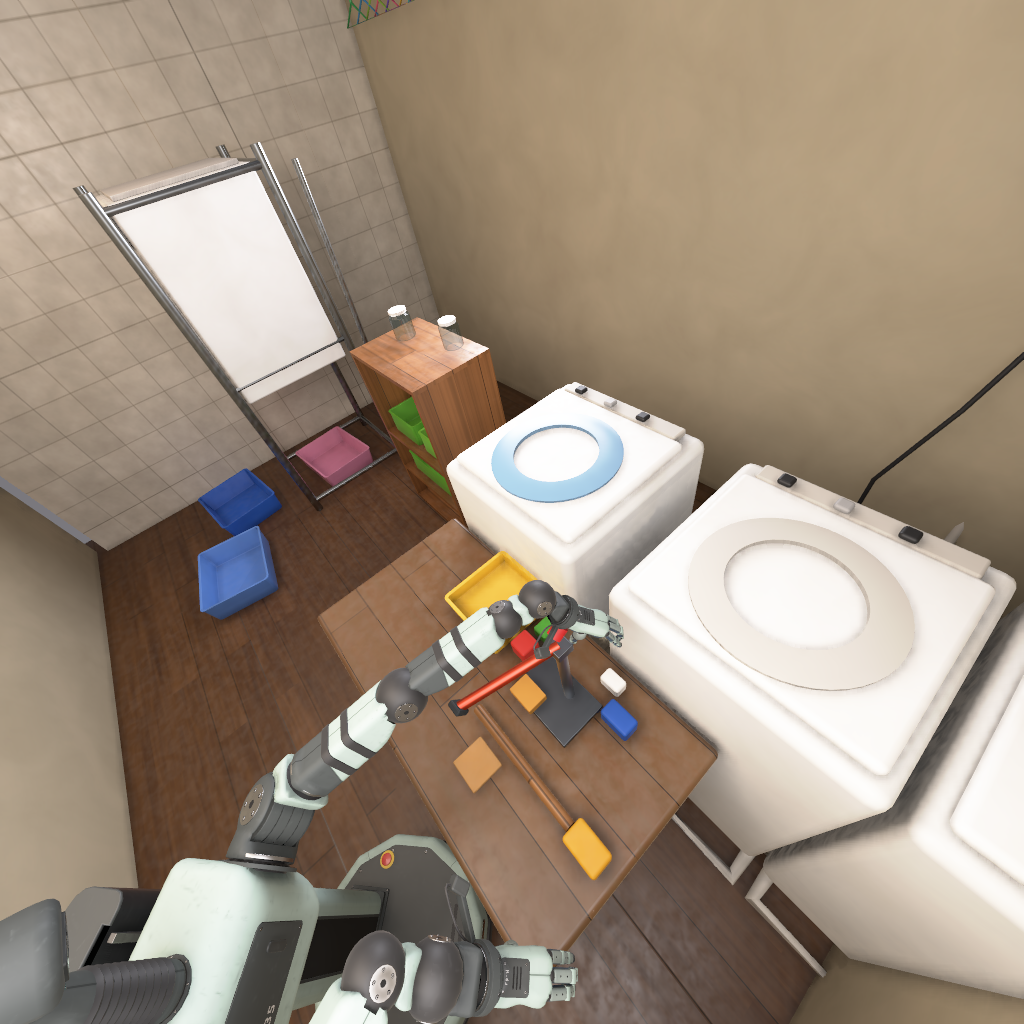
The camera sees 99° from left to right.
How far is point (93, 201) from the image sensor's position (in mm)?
1703

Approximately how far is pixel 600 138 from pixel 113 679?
143.75 inches

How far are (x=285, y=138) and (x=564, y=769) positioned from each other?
367.2 centimetres

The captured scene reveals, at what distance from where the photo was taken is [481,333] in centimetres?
351.8

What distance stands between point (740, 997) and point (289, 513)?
320.5 centimetres

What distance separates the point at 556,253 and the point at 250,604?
2.690 m

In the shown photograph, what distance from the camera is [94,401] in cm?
269.9

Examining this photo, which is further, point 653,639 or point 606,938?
point 606,938

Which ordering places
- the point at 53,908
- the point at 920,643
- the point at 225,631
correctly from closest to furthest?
the point at 53,908, the point at 920,643, the point at 225,631

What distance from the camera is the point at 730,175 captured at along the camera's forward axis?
61.97 inches

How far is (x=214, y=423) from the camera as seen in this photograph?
3179 mm

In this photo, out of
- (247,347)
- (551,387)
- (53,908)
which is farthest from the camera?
(551,387)

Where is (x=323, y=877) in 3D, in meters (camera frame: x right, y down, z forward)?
(-0.709, 1.374, 1.627)

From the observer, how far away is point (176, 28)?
86.69 inches

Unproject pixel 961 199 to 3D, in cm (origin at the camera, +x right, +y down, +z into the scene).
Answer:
(124.0, -86.2, 119.3)

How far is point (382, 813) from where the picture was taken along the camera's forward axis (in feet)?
5.686

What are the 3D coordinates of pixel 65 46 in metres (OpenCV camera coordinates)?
(-2.089, -2.178, 2.025)

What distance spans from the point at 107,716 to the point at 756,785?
2875 millimetres

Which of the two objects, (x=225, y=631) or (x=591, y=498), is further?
(x=225, y=631)

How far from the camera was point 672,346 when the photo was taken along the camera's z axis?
2189 millimetres

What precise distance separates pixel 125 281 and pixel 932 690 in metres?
3.847

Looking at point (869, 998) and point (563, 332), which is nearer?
point (869, 998)

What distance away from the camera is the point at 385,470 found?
10.510 feet
